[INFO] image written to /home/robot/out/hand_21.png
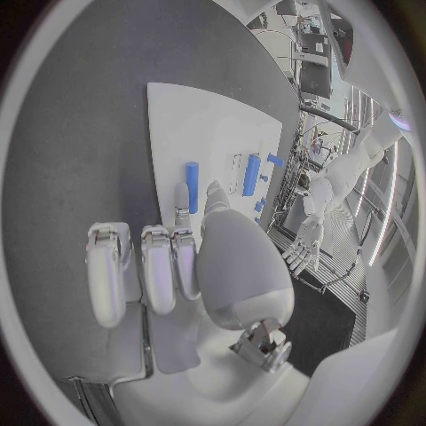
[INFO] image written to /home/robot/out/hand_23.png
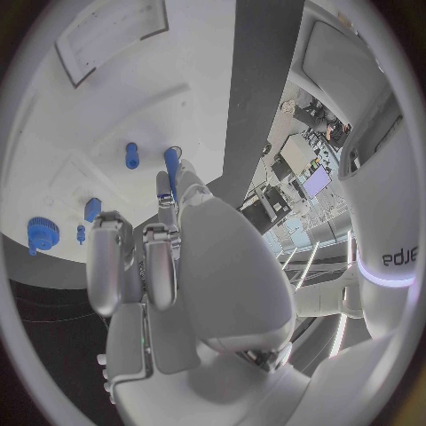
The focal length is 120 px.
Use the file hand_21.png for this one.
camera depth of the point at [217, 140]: 15.1 cm.
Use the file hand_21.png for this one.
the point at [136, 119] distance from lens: 8.2 cm.
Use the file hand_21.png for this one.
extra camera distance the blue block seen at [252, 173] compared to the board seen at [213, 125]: 6.5 cm.
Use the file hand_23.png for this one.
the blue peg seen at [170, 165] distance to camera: 12.7 cm.
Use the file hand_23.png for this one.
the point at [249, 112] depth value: 15.5 cm.
